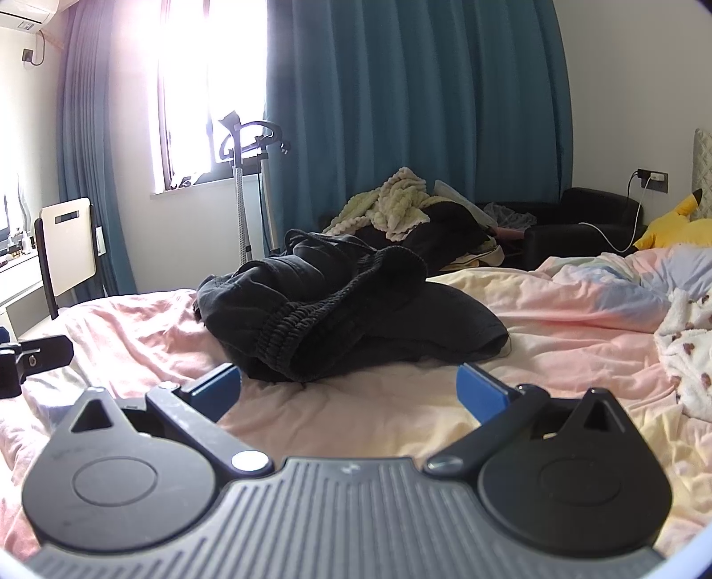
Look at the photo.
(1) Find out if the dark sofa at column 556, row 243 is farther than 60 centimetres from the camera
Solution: yes
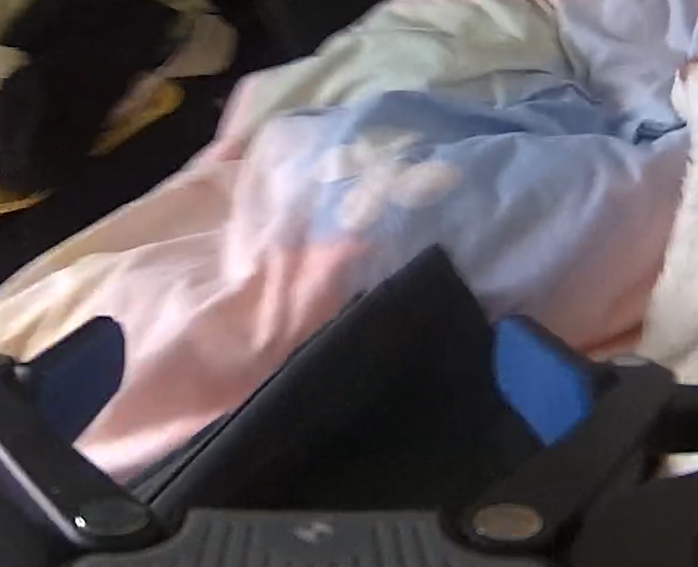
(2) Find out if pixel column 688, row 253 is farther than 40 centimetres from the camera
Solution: no
